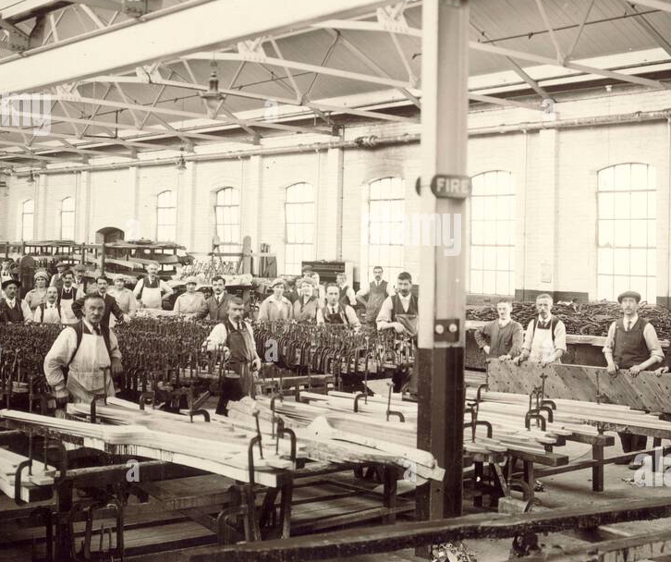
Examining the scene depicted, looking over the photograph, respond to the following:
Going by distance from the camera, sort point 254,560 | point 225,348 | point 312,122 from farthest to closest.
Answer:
point 312,122
point 225,348
point 254,560

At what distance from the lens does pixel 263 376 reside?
35.0 feet

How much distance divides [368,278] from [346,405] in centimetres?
1209

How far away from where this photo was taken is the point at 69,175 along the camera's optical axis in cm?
3029

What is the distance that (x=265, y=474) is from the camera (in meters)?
5.56

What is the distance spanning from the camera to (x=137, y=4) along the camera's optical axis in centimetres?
995

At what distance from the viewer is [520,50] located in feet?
46.5

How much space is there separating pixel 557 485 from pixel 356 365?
10.1ft

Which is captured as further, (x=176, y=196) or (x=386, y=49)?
(x=176, y=196)

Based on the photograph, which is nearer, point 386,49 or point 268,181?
point 386,49

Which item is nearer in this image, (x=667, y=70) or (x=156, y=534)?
(x=156, y=534)

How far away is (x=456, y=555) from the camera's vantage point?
243 inches

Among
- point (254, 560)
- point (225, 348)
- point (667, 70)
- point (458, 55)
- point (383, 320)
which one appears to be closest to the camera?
point (254, 560)

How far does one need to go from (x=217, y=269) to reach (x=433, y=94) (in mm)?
15026

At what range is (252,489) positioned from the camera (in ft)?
18.5

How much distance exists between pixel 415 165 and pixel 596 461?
38.9ft

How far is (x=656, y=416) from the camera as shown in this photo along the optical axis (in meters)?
8.66

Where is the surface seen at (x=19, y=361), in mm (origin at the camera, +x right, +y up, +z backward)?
(-2944, -757, -8708)

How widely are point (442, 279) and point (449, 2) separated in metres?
2.05

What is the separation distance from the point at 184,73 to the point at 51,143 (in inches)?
374

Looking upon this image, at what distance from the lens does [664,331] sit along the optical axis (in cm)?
1338

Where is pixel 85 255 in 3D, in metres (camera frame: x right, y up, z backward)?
(-6.13, 0.63, -22.74)

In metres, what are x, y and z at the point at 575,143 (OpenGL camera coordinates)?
(4.38, 2.51, -16.09)
